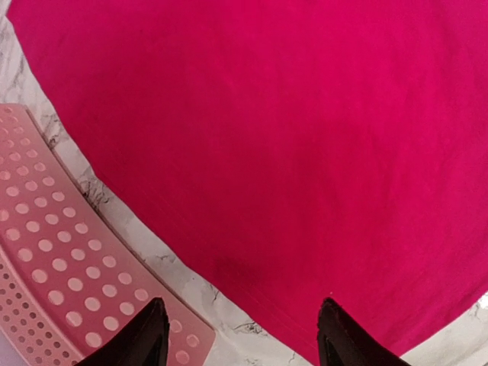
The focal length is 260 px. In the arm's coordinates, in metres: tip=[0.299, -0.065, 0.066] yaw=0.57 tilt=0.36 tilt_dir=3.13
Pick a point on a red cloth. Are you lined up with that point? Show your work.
Red cloth: at (297, 141)
Going straight down, the gripper lands at: (269, 254)
Error right in the picture ≈ 0.012 m
Error up in the picture ≈ 0.061 m
Picture right, in the arm's axes = (cos(yaw), sin(yaw)) = (cos(0.57), sin(0.57)) = (0.842, 0.540)
Picture up, in the arm's axes = (-sin(yaw), cos(yaw)) = (-0.540, 0.842)
Move = error right · picture right + error up · picture up = 0.012 · (0.842, 0.540) + 0.061 · (-0.540, 0.842) = (-0.023, 0.058) m
New position = tip + move = (0.299, -0.065) + (-0.023, 0.058) = (0.276, -0.007) m
Distance to move = √((-0.023)² + 0.058²) = 0.062 m
Lined up (within 0.02 m)? 0.062 ≥ 0.02, so no
